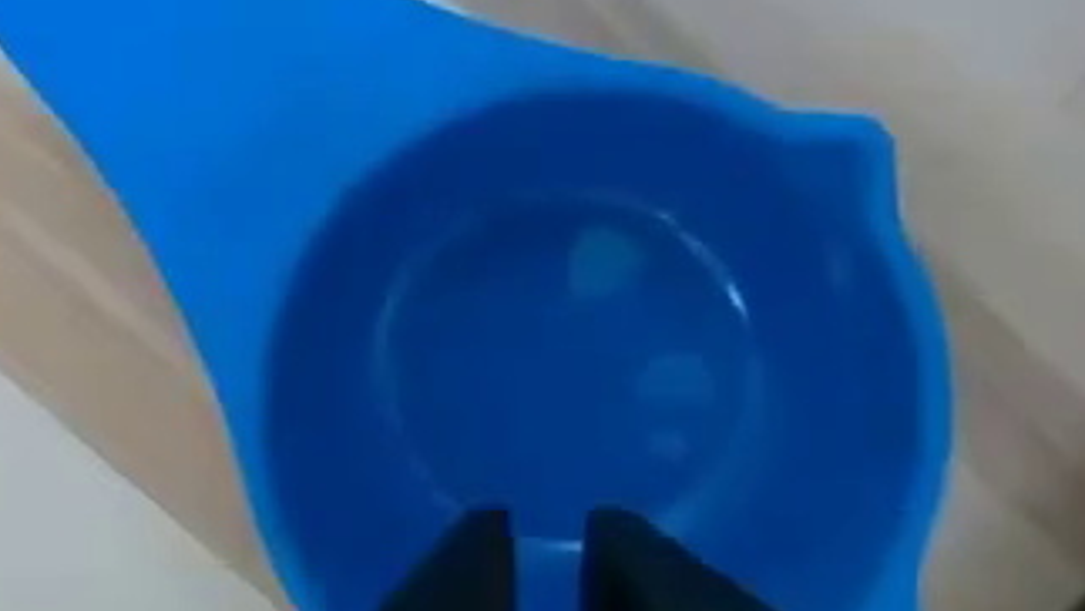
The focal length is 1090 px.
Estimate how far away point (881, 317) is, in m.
0.124
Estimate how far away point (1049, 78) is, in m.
0.165
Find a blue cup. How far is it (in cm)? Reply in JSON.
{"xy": [542, 266], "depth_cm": 13.9}
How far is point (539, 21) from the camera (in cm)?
16.4
